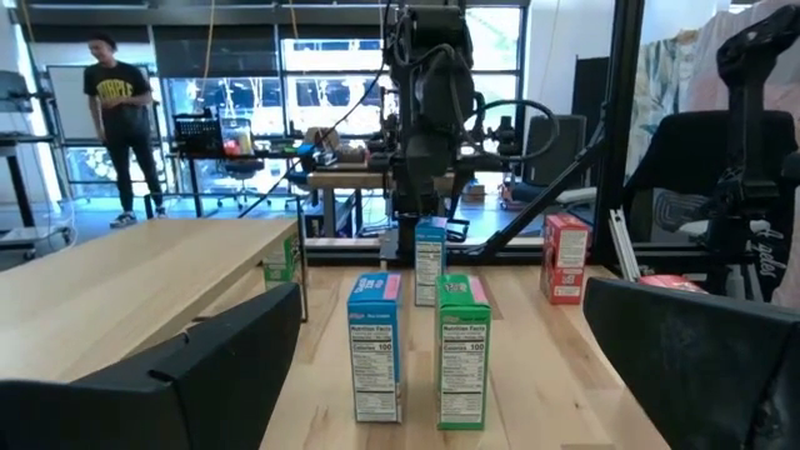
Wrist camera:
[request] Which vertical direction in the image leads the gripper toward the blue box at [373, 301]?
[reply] down
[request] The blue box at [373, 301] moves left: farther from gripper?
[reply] yes
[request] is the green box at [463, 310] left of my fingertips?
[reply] no
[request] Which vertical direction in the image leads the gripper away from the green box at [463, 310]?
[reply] up
